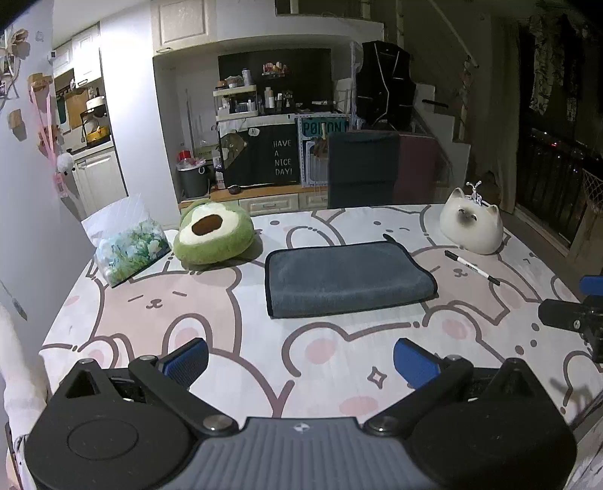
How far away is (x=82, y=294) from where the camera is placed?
0.50 meters

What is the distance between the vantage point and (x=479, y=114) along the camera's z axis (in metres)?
2.17

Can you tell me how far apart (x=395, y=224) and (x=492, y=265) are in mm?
266

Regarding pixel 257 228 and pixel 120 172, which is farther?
pixel 120 172

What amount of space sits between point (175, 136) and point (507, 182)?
3.24 m

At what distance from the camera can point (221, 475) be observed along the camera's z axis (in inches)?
1.67

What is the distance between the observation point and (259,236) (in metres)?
0.65

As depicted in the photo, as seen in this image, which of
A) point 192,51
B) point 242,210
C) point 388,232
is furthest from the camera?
point 192,51

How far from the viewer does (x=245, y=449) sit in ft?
0.17

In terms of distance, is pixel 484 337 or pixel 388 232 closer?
pixel 484 337

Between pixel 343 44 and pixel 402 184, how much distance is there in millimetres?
1240

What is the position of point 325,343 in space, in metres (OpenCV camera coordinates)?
(0.037, 0.099, 0.406)

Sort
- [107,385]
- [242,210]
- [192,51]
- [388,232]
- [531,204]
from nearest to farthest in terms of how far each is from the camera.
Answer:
[107,385], [242,210], [388,232], [192,51], [531,204]

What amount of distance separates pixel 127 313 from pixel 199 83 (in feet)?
7.41

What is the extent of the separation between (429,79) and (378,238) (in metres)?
2.01

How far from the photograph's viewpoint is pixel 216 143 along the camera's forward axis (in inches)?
88.18

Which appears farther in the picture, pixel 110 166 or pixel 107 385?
pixel 110 166

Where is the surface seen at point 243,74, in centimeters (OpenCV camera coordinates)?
(-42.3, -148.6, 166.3)

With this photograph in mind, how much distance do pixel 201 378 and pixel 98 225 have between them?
416 millimetres

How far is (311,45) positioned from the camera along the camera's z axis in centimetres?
171.5

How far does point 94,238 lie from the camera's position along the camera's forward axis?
1.601ft

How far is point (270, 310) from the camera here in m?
0.45

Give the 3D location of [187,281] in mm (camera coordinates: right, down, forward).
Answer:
(-224, 12, 527)
